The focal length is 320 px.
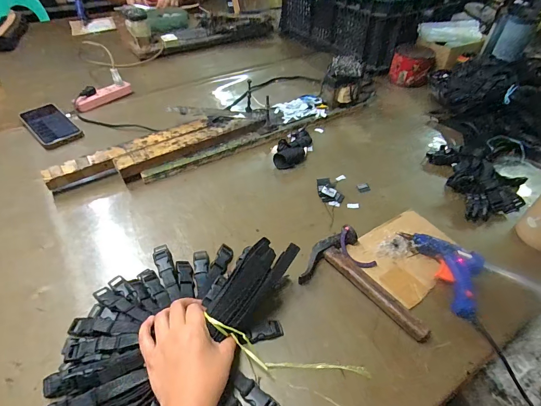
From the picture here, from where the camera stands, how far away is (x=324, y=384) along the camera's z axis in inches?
15.03

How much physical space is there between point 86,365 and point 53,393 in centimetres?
4.6

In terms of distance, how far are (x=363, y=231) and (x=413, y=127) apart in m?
0.37

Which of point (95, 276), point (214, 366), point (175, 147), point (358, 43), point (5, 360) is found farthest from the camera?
point (358, 43)

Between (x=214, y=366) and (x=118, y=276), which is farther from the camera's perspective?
(x=118, y=276)

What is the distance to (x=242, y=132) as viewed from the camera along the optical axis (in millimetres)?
684

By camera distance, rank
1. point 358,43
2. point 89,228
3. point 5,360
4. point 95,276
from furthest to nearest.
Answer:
1. point 358,43
2. point 89,228
3. point 95,276
4. point 5,360

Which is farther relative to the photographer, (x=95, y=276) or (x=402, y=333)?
(x=95, y=276)

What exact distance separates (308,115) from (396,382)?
0.57 m

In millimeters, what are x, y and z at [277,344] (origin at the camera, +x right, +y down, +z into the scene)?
(8, 182, 412)

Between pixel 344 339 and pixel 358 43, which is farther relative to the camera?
pixel 358 43

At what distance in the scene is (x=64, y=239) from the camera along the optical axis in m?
0.51

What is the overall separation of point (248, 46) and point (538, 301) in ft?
3.70

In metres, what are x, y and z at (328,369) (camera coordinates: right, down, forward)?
(0.071, 0.205, 0.393)

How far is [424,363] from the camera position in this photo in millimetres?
393

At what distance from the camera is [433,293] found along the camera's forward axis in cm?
46.3

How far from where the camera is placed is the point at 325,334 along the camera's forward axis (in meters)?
0.42

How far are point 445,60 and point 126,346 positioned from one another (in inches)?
40.69

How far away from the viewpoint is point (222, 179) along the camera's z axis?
62.1cm

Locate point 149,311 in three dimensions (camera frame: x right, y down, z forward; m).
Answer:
(-0.158, 0.141, 0.417)

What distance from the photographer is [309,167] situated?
655mm

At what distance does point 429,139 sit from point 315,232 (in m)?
0.38

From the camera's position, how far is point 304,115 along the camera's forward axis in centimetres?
76.5
